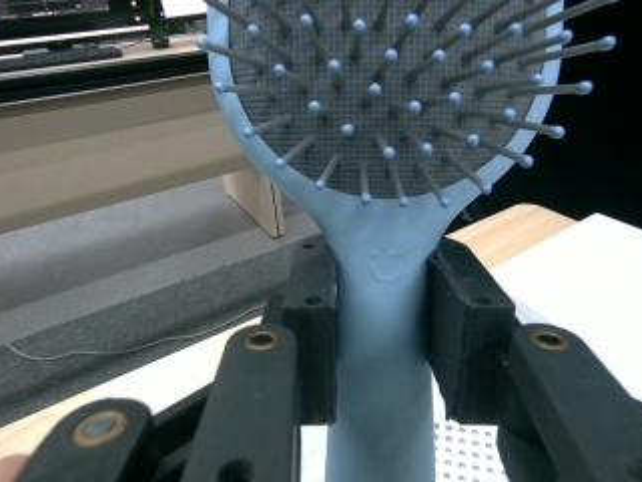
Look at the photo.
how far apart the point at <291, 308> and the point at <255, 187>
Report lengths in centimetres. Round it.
184 cm
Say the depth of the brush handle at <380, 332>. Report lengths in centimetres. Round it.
9 cm
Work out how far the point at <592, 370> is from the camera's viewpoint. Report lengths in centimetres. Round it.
6 cm
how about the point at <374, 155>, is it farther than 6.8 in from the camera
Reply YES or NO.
NO
